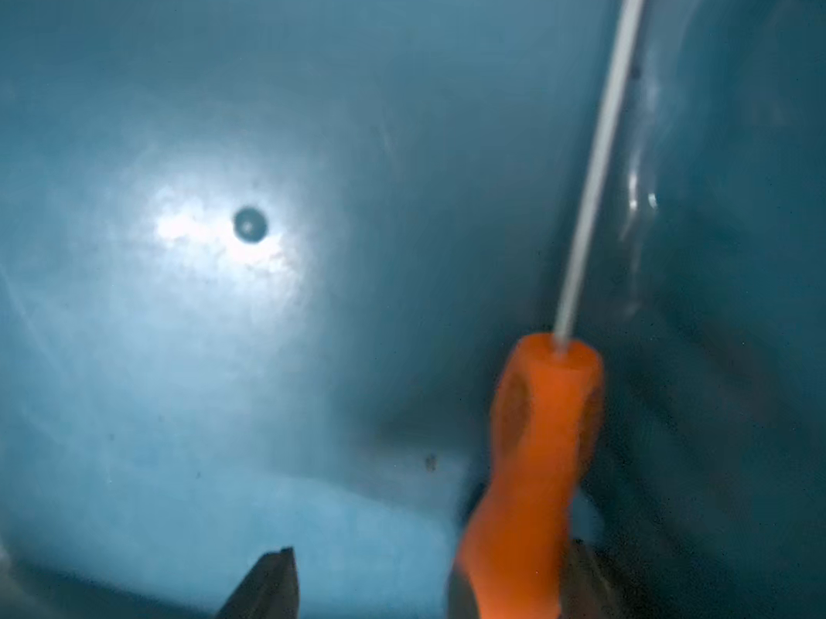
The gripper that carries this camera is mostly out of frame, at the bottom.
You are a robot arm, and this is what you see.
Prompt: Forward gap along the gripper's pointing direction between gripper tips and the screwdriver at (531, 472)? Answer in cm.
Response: 0.6 centimeters

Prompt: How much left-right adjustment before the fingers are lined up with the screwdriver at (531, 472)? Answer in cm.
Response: Right by 1.9 centimeters

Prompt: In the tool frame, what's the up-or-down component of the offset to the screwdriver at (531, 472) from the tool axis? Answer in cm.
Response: Up by 1.9 centimeters

